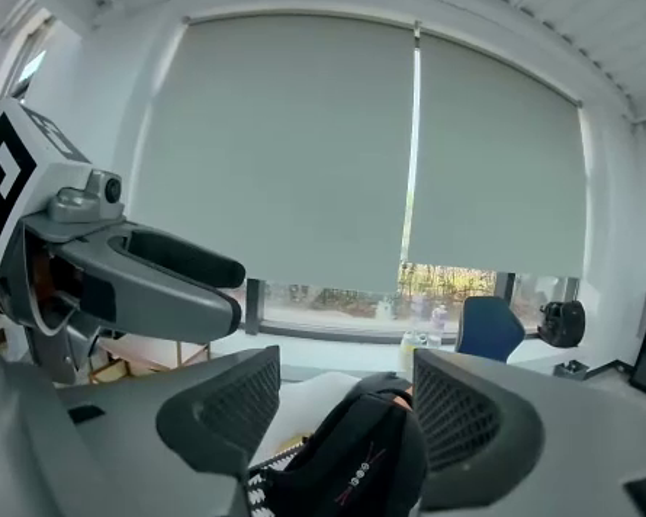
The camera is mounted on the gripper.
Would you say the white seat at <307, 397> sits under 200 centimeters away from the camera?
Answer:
yes
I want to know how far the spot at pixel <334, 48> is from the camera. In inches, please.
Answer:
approximately 43.4 inches
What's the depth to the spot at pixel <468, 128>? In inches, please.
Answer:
approximately 45.2 inches
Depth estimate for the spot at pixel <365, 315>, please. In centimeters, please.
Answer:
approximately 149.3 centimeters
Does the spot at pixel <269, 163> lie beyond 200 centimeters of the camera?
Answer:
no
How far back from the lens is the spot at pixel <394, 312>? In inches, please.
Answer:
approximately 58.5 inches
